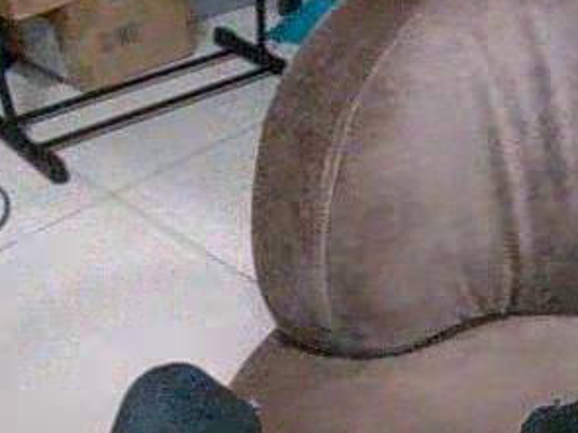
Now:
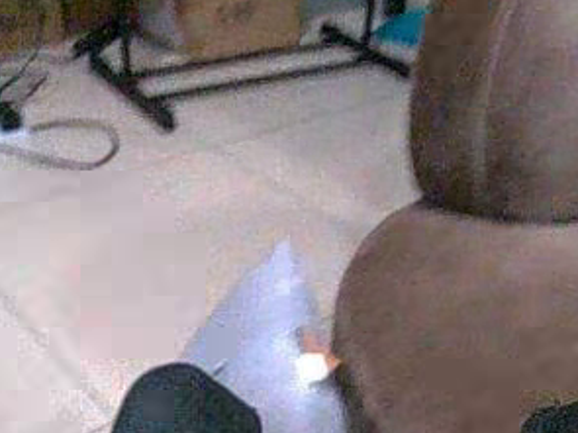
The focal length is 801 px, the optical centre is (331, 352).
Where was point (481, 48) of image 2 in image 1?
[312, 211]
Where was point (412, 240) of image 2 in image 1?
[268, 389]
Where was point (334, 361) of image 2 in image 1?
out of view
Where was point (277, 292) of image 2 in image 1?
out of view
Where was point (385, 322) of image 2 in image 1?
out of view
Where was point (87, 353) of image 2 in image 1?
out of view
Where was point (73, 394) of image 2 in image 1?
out of view
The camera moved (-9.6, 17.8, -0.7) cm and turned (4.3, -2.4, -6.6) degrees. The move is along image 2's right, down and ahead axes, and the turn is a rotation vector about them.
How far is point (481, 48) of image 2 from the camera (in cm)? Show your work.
In image 1: (312, 211)
Lens distortion: small
With the camera's turn undone = (312, 211) rotated by (-4.3, 2.4, 6.6) degrees = (358, 273)
Disparity in y = 273 − 48 = 225 px
Pixels from centre = 273 − 352 = -79 px
Depth = (focal length × move down − pixels from centre × move ahead) ÷ disparity = (801 × 17.8 − (-79) × (-0.7)) ÷ 225 = (14257.8 − 55.3) ÷ 225 = 14202.5 ÷ 225 = 63.1 cm
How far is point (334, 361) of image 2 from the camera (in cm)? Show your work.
In image 1: out of view, so can't triangulate
Estimated depth ≈ 60.4 cm
